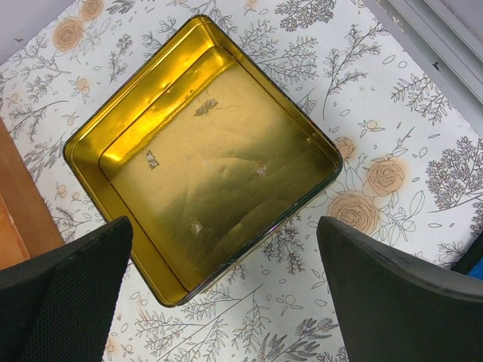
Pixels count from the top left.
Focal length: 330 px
From the wrist camera view, is the gold-lined tin at <201, 157> on the gripper's left side? (yes/no)
yes

At what distance from the camera does the gold-lined tin at <201, 157> appear?
approximately 29.8 cm

